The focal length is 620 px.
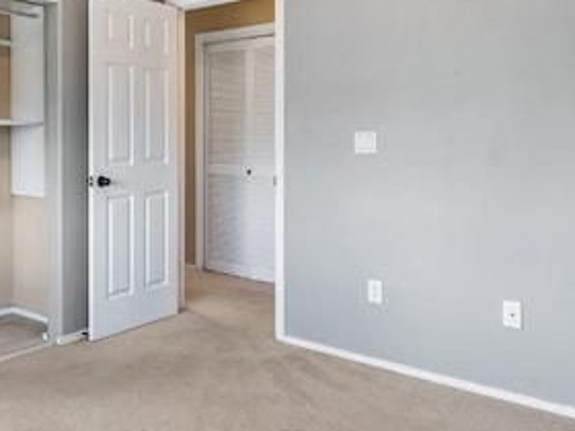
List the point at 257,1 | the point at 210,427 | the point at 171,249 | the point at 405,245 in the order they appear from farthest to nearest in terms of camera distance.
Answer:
the point at 257,1, the point at 171,249, the point at 405,245, the point at 210,427

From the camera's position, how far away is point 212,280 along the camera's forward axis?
5.29 m

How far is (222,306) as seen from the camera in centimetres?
449

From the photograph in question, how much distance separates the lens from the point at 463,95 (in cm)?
319

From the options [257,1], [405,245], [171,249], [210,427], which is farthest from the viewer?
[257,1]

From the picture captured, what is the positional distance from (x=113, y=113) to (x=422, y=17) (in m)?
1.76

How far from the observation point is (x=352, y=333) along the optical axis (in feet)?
11.9

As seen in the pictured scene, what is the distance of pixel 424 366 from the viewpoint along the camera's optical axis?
345cm

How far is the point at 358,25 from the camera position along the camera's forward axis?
3401 millimetres

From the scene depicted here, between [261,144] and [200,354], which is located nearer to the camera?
[200,354]

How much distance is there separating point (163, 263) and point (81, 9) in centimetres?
171

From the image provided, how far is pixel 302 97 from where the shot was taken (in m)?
3.59

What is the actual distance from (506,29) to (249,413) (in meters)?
2.09

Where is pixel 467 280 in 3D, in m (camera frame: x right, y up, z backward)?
(0.81, -0.29, -3.29)

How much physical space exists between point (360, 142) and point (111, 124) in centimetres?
142

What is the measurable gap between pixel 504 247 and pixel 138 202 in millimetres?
1981

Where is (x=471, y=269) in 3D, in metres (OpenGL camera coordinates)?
(0.83, -0.24, -3.27)

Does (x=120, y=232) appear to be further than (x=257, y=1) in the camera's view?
No

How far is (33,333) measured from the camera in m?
3.62

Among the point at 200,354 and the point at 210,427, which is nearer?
the point at 210,427

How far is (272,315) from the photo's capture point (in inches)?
172

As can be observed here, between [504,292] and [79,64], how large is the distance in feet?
8.27

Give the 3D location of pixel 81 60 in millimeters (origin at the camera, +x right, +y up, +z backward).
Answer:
(-1229, 928, -3462)
